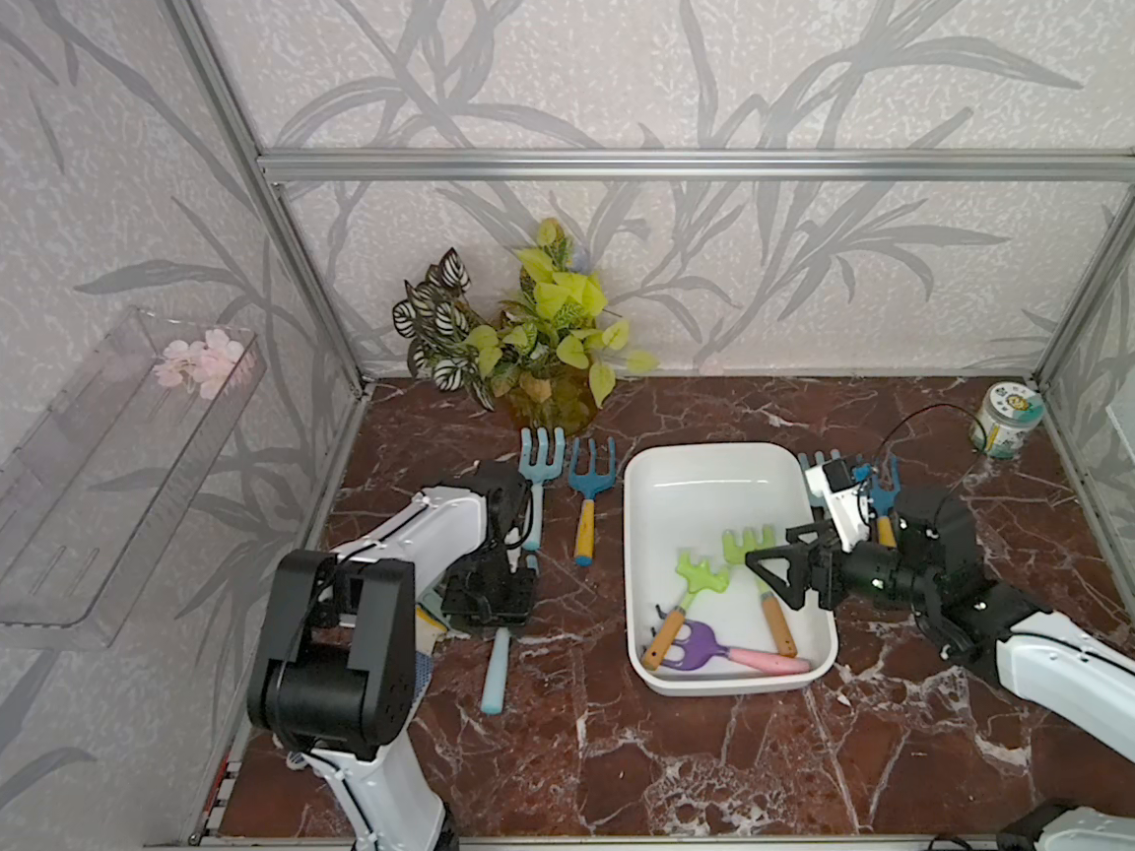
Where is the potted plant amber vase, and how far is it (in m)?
(547, 362), 1.008 m
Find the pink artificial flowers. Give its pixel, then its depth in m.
(214, 362), 0.772 m
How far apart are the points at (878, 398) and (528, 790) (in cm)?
78.8
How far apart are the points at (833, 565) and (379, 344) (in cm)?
87.0
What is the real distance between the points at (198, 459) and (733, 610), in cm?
63.1
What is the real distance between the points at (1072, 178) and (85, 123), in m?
1.17
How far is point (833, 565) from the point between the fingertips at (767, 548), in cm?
11.0
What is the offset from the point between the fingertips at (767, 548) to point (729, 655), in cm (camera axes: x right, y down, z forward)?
-3.5, 14.8, 9.4
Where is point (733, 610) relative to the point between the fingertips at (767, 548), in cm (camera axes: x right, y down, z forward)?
-2.5, 10.5, 15.2
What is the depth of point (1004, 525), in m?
1.04
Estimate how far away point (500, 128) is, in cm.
94.5
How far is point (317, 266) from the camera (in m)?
1.08
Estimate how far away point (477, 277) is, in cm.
111.8
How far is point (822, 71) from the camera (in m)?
0.90
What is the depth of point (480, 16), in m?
0.84
